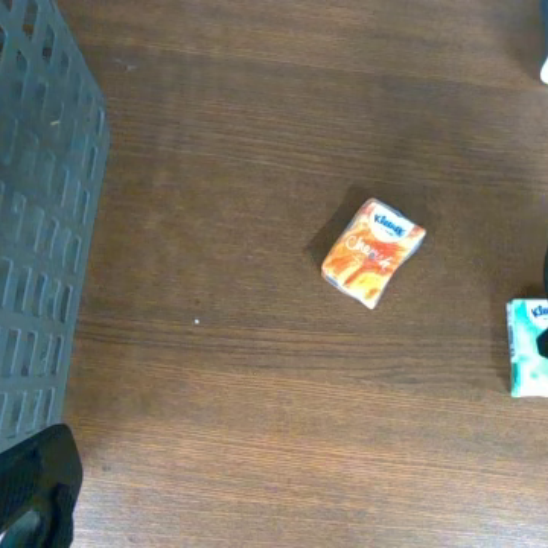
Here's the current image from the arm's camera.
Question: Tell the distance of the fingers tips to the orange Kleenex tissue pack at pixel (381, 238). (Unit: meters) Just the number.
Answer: 0.314

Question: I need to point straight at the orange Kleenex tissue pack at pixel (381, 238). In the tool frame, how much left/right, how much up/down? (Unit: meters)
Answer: right by 0.044 / down by 0.076

